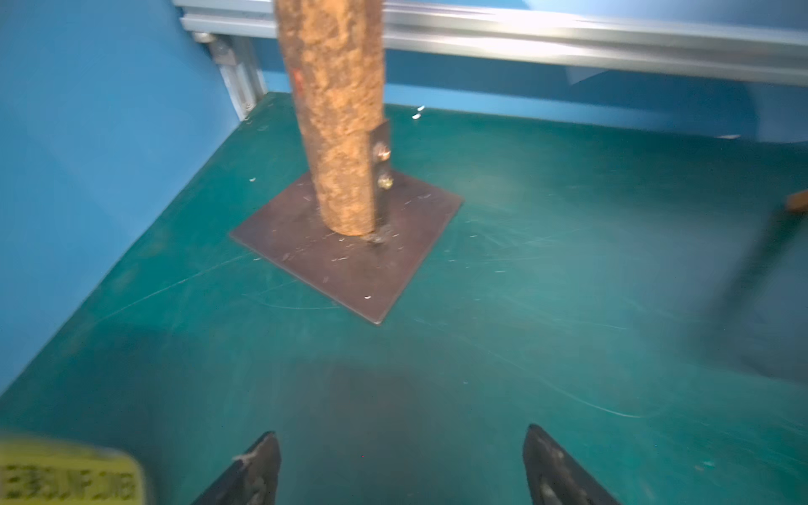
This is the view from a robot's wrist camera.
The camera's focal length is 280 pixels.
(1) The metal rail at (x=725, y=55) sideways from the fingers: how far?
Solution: Right: 0.279m
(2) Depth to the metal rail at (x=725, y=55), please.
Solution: Around 0.243m
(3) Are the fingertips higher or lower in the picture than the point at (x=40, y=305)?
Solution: Lower
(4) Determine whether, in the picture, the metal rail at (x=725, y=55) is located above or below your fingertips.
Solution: Above
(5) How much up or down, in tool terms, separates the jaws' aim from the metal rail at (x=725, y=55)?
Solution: Up: 0.132m
